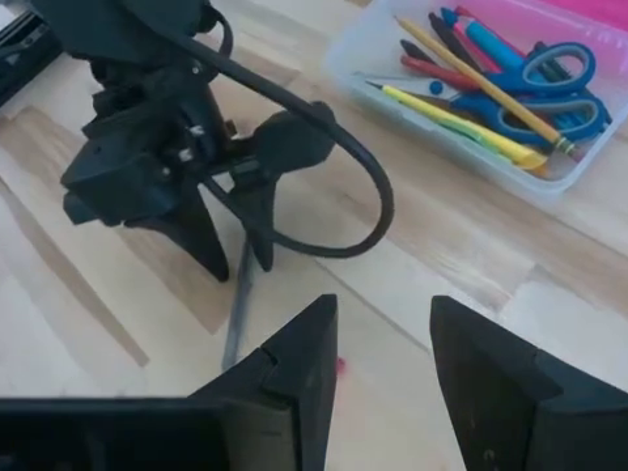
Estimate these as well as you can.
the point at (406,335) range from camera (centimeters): 27.6
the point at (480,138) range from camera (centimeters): 29.4
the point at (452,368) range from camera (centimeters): 8.9
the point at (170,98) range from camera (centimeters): 24.4
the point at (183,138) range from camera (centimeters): 24.7
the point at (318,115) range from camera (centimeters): 23.3
